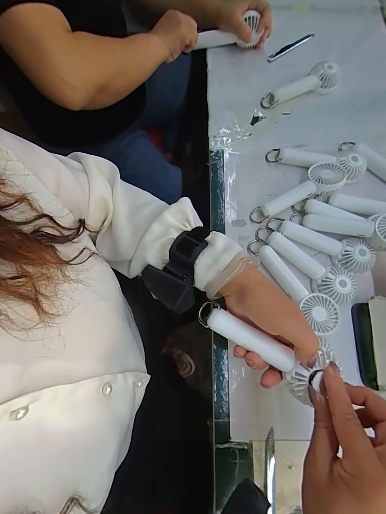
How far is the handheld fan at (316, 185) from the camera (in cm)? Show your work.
Edges: (250, 214), (346, 172)
Actual size parallel to the image plane ≈ 17.1 cm
Apparent size = √((346 - 250)² + (214 - 172)²) = 105 px
Focal length ≈ 230 px
Distance = focal length × actual size / apparent size = 230 × 17.1 / 105 = 37.5 cm
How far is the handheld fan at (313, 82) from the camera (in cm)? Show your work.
Edges: (263, 109), (337, 65)
Actual size parallel to the image plane ≈ 16.3 cm
Apparent size = √((337 - 263)² + (109 - 65)²) = 86 px
Distance = focal length × actual size / apparent size = 230 × 16.3 / 86 = 43.6 cm
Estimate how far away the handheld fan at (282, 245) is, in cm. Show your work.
Edges: (259, 228), (353, 296)
Actual size parallel to the image plane ≈ 17.7 cm
Apparent size = √((353 - 259)² + (296 - 228)²) = 116 px
Distance = focal length × actual size / apparent size = 230 × 17.7 / 116 = 35.1 cm
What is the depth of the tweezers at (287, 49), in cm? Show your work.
Edges: (266, 61), (313, 33)
Actual size parallel to the image plane ≈ 11.6 cm
Apparent size = √((313 - 266)² + (61 - 33)²) = 55 px
Distance = focal length × actual size / apparent size = 230 × 11.6 / 55 = 48.5 cm
